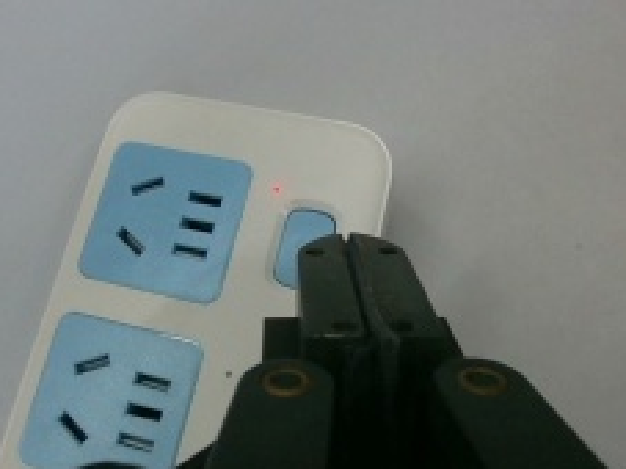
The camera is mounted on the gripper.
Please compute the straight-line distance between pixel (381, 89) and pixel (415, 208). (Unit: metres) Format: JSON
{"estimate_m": 0.038}

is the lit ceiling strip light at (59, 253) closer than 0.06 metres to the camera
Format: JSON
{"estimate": null}

